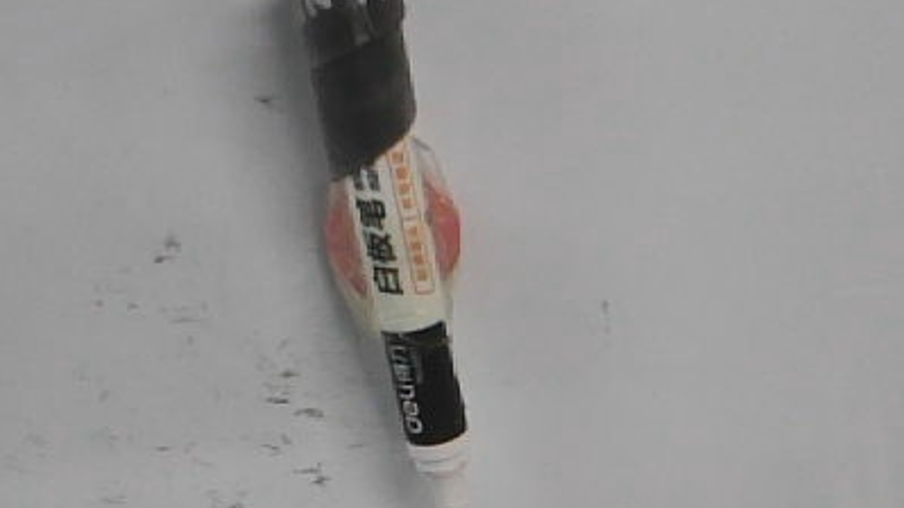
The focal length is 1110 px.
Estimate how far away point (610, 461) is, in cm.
27.7
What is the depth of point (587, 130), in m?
0.244
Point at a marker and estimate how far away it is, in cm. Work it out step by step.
Location: (395, 234)
Edges: (326, 242), (456, 220)
Size in the image = √((456 - 326)² + (242 - 220)²) = 132 px
Physical size ≈ 2.8 cm
Depth = focal length × physical size / size in the image = 1110 × 2.8 / 132 = 23.5 cm
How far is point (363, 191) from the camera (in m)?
0.223
